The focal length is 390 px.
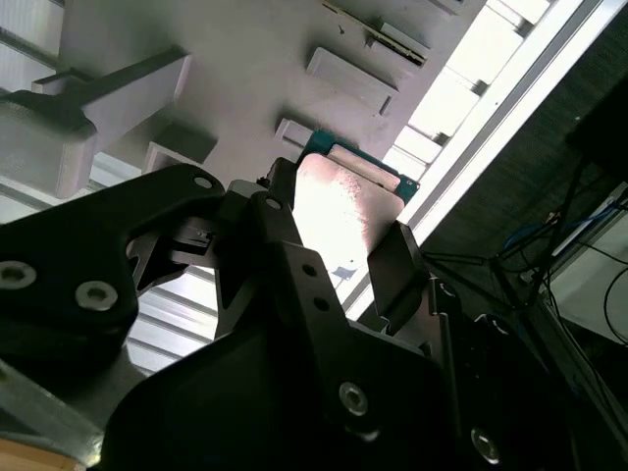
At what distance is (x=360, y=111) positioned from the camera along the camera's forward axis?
10.01 inches

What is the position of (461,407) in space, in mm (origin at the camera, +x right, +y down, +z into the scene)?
(28, 33, 74)

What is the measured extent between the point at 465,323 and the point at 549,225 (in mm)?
1194

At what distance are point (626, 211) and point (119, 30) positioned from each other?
128.8 centimetres

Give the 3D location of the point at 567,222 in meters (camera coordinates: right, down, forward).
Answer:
(0.797, -0.032, 1.204)

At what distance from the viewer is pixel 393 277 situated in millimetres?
141

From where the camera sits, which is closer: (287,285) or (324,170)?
(287,285)

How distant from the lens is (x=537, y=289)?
3.283ft

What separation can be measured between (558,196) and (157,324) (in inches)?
49.36

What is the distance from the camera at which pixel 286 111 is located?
0.843 ft

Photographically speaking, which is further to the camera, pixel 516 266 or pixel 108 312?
pixel 516 266

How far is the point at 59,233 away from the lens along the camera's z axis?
0.073 metres

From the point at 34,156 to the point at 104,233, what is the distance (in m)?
0.078

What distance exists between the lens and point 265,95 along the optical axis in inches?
9.92

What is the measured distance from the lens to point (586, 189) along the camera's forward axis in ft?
3.831

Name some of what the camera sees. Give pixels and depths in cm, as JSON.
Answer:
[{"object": "cpu", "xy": [345, 196], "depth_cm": 15.0}]

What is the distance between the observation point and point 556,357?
3.088 ft

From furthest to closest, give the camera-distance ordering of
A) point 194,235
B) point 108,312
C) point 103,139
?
point 103,139 → point 194,235 → point 108,312
